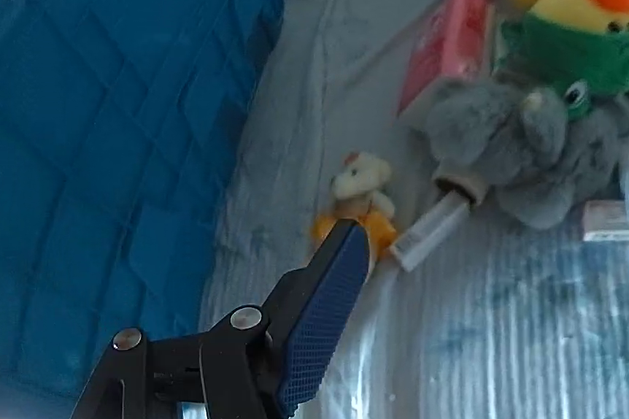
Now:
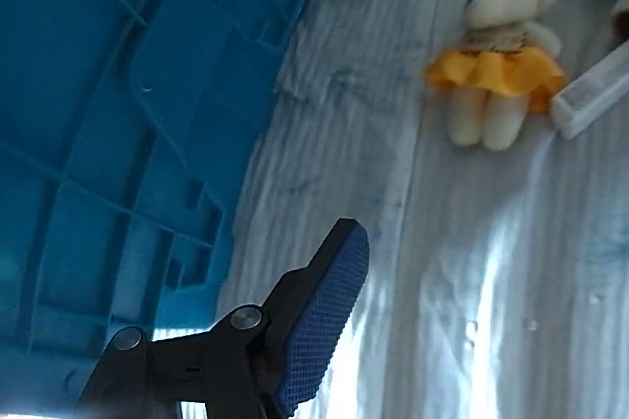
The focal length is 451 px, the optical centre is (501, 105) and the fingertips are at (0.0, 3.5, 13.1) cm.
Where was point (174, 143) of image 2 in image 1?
[155, 291]
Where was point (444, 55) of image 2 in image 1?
[322, 218]
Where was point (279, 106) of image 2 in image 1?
[219, 256]
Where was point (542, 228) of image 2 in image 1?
[394, 333]
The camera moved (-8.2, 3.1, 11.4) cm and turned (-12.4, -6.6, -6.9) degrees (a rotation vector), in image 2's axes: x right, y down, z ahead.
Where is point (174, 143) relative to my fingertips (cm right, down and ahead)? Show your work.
Same point in image 1: (155, 291)
Lens distortion: too large to triangulate
Depth ≈ 13.8 cm
Right of the camera ≈ -12.5 cm
Down from the camera ≈ 1.5 cm
From the fingertips = (right, down, depth) - fingertips = (-12.5, 1.5, 13.8) - (0.0, 3.5, 13.1) = (-12.5, -2.0, 0.7) cm
Would closing now pinch that exact spot? no
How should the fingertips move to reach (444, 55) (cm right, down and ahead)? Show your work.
Same point in image 1: (322, 218)
Lens distortion: too large to triangulate
Depth ≈ 25.7 cm
Right of the camera = (x - centre x) * depth / focal length = (444 - 501) * 25.7 / 451 = -3.2 cm
Down from the camera = (y - centre y) * depth / focal length = (55 - 105) * 25.7 / 451 = -2.8 cm
From the fingertips = (right, down, depth) - fingertips = (-3.2, -2.8, 25.7) - (0.0, 3.5, 13.1) = (-3.2, -6.3, 12.6) cm
Would closing now pinch that exact spot? no
